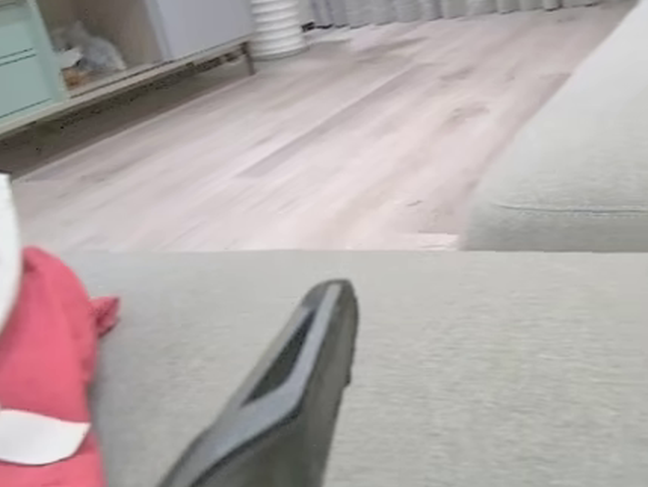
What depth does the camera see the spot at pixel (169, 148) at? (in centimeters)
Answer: Roughly 232.7 centimeters
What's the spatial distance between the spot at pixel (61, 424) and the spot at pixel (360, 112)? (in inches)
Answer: Roughly 80.9 inches
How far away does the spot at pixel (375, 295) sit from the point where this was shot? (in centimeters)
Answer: Roughly 42.1 centimeters
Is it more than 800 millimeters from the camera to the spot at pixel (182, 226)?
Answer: Yes
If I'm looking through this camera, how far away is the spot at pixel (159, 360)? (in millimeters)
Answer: Roughly 402 millimeters
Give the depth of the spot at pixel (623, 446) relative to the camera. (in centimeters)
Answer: Roughly 25.2 centimeters
